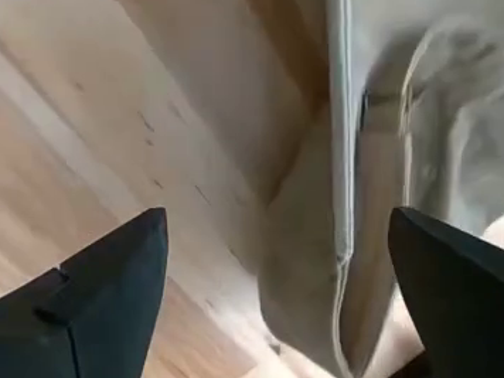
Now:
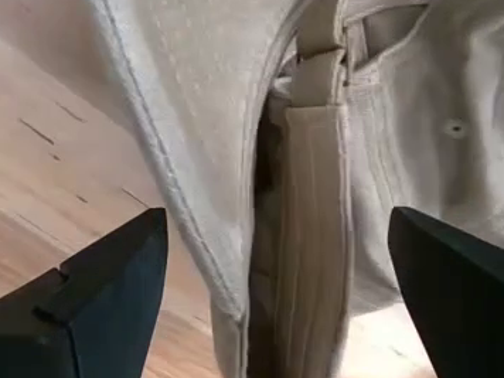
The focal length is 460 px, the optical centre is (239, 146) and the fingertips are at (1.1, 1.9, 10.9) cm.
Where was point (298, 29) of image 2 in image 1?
[371, 82]
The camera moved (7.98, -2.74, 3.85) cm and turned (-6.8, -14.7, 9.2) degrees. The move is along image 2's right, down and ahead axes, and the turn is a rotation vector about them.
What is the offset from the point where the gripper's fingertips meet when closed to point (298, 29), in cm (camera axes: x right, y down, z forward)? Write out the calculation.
In image 1: (371, 82)
Lens distortion: small
With the camera's turn undone = (371, 82) rotated by (6.8, 14.7, -9.2) degrees = (499, -20)
Parallax in x = 499 − 298 = 201 px
Pixels from centre = 499 − 239 = 260 px
Depth = (focal length × move right − pixels from centre × move ahead) / parallax = (460 × 7.98 − 260 × 3.85) / 201 = (3670.8 − 1001) / 201 = 2669.8 / 201 = 13.3 cm
Right of the camera = (x − centre x) × depth / focal length = (298 − 239) × 13.3 / 460 = 1.7 cm
Down from the camera = (y − centre y) × depth / focal length = (29 − 146) × 13.3 / 460 = -3.4 cm
From the fingertips = (right, down, depth) − fingertips = (1.7, -3.4, 13.3) − (1.1, 1.9, 10.9) = (0.6, -5.3, 2.4) cm
Would the fingertips close on that exact spot? no
